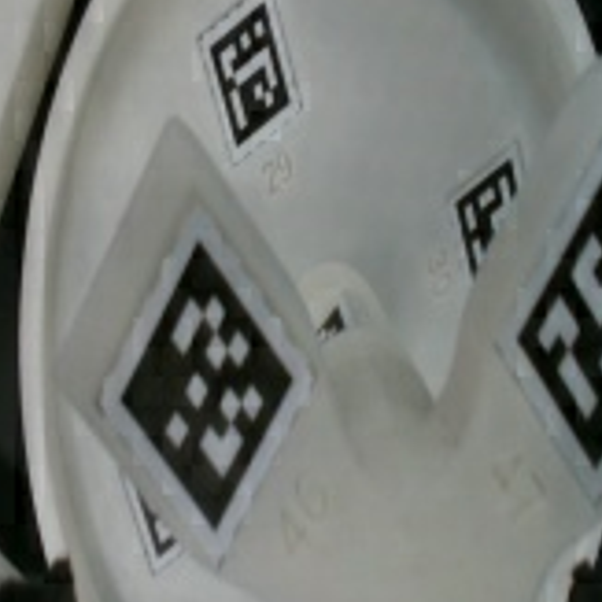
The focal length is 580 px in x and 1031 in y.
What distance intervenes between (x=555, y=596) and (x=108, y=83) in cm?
18.6

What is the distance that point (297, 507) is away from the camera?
9.6 cm

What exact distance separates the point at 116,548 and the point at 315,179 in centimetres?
10.3

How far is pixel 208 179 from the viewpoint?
0.09m

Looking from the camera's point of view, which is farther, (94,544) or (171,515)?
(94,544)

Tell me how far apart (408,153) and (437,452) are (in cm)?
11.2

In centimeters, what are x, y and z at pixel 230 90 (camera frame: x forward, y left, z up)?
(19.4, 2.3, 3.9)

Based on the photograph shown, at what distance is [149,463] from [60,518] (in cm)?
12.1

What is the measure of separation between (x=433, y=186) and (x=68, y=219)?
12.3 cm

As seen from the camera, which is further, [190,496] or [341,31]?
[341,31]

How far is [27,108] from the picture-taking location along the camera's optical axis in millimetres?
185

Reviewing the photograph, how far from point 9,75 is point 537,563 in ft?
0.50

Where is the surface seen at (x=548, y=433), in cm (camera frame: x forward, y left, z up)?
(9.7, -4.0, -1.2)

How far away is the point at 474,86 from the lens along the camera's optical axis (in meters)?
0.20

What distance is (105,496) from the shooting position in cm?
20.7

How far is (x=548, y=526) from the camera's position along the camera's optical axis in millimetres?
99

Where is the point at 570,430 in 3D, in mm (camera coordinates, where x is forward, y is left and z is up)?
(97, -44, -12)

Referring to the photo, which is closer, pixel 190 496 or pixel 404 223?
pixel 190 496

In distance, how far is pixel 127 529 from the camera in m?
0.21

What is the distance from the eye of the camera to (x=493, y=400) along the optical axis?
95 mm

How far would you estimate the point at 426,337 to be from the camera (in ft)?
0.69
